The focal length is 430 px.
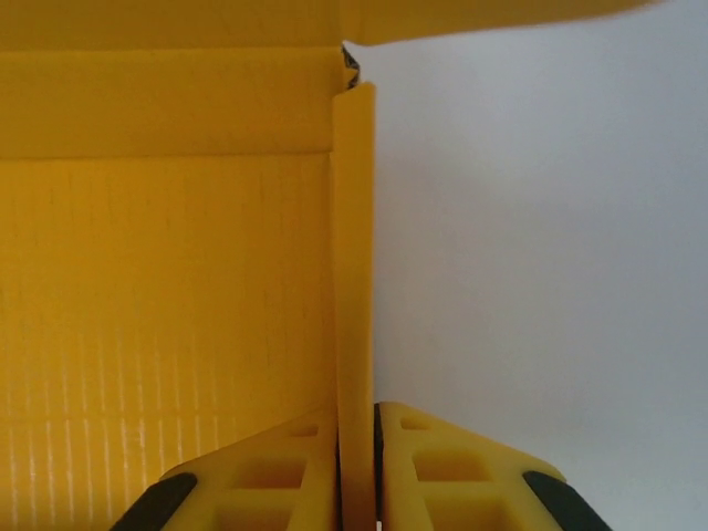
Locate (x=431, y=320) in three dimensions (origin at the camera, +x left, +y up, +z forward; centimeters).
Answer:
(-1.9, -1.4, 10.7)

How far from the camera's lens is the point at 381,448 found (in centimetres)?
7.4

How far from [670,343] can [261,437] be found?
103 mm

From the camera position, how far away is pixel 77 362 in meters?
0.104

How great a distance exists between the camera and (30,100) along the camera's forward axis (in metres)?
0.098

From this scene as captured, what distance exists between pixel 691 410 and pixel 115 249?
150 mm

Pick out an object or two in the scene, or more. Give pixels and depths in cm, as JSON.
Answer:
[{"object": "paper box", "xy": [166, 276], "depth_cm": 10.4}]

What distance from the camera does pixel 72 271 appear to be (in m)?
0.103

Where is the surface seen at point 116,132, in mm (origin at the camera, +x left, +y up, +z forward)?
(56, 31, 100)

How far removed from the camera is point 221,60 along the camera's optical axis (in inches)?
3.85

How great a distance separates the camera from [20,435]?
0.104 m

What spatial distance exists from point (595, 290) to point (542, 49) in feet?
0.201

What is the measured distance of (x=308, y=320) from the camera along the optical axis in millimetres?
105

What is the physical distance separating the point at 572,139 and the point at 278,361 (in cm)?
9.1

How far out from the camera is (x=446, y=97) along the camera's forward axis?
105 millimetres
